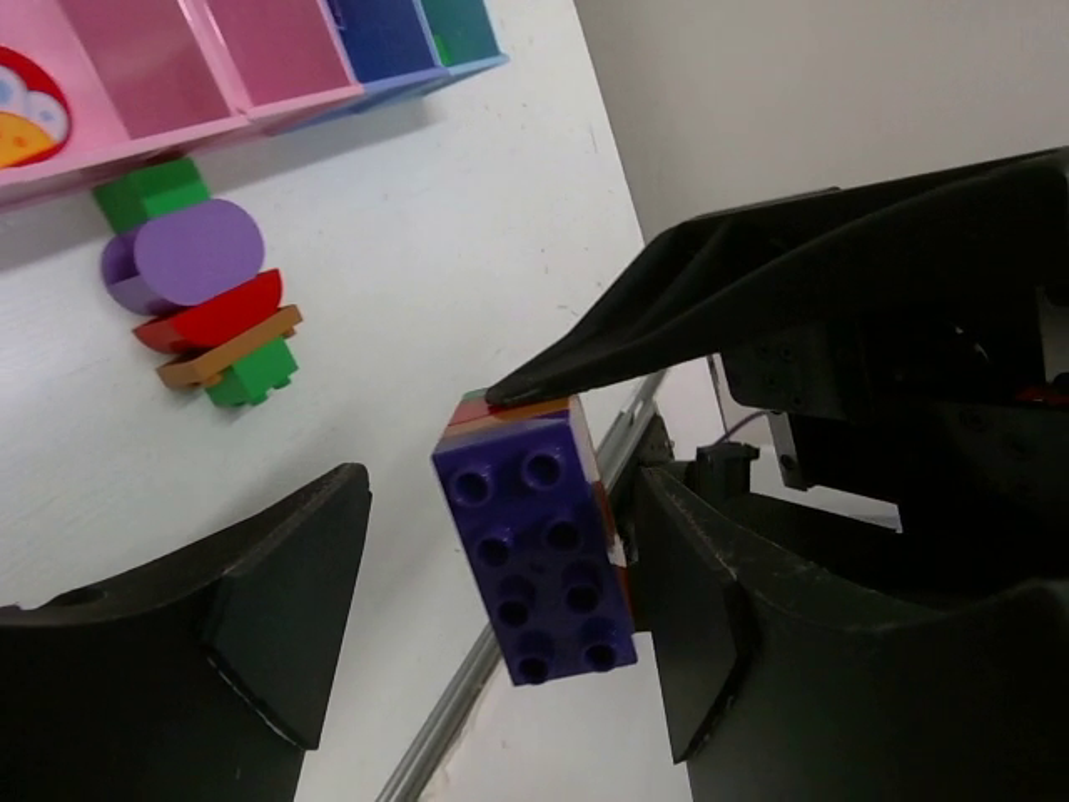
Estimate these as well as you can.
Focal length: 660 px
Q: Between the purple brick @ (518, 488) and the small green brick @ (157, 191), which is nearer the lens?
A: Going with the purple brick.
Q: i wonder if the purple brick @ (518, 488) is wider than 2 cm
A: Yes
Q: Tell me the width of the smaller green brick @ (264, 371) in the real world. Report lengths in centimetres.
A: Best guess: 2.1 cm.
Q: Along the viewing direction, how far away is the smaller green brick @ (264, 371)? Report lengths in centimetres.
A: The camera is 30.9 cm from the smaller green brick @ (264, 371).
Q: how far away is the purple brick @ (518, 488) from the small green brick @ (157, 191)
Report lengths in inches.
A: Around 8.9 in, point to point.
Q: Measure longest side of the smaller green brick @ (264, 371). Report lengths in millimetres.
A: I'd guess 42 mm.
